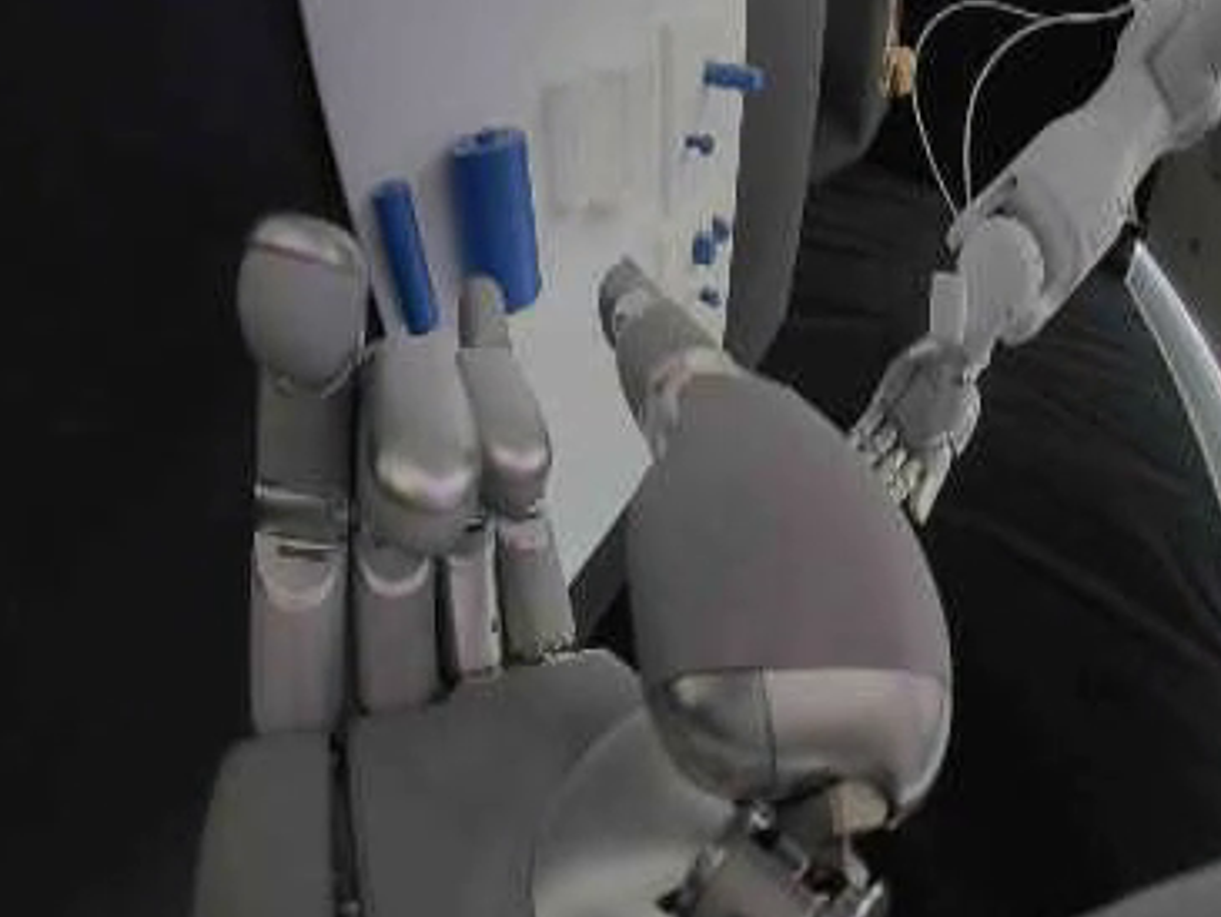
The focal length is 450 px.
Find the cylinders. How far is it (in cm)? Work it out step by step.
Pixel: (493, 215)
Endpoints: (456, 226), (533, 217)
Apparent size = √((533 − 456)² + (226 − 217)²) = 78 px
Physical size ≈ 3.3 cm
Distance from the camera = focal length × physical size / apparent size = 450 × 3.3 / 78 = 19.0 cm
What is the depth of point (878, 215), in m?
2.158
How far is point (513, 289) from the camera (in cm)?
19.2
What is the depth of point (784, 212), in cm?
65.8
